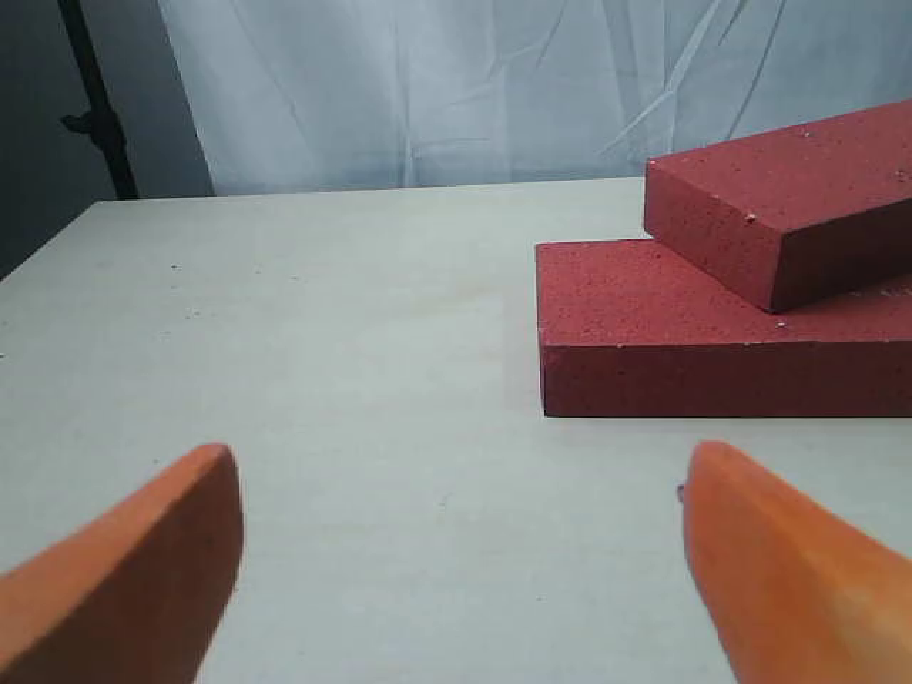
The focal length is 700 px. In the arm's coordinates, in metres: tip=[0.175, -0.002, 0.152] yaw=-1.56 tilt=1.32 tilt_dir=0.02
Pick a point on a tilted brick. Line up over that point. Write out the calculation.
Tilted brick: at (797, 200)
Going straight down, the gripper lands: below the picture
Offset right in the picture ~ 0.178 m
Offset up in the picture ~ 0.264 m
Picture right, in the arm's axes = (cos(yaw), sin(yaw)) = (cos(-1.56), sin(-1.56)) = (0.011, -1.000)
Picture up, in the arm's axes = (-sin(yaw), cos(yaw)) = (1.000, 0.011)
Move = offset right * picture right + offset up * picture up = 0.178 * (0.011, -1.000) + 0.264 * (1.000, 0.011) = (0.266, -0.175) m
Goal = tip + move = (0.175, -0.002) + (0.266, -0.175) = (0.441, -0.177) m
Distance to move = sqrt(0.266**2 + (-0.175)**2) = 0.318 m
Lined up before the move (within 0.02 m)? 0.318 >= 0.02, so no
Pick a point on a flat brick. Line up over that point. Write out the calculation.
Flat brick: at (684, 322)
Going straight down, the gripper lands: below the picture
Offset right in the picture ~ 0.118 m
Offset up in the picture ~ 0.229 m
Picture right, in the arm's axes = (cos(yaw), sin(yaw)) = (cos(-1.56), sin(-1.56)) = (0.011, -1.000)
Picture up, in the arm's axes = (-sin(yaw), cos(yaw)) = (1.000, 0.011)
Move = offset right * picture right + offset up * picture up = 0.118 * (0.011, -1.000) + 0.229 * (1.000, 0.011) = (0.230, -0.115) m
Goal = tip + move = (0.175, -0.002) + (0.230, -0.115) = (0.405, -0.117) m
Distance to move = sqrt(0.230**2 + (-0.115)**2) = 0.257 m
Lined up before the move (within 0.02 m)? 0.257 >= 0.02, so no
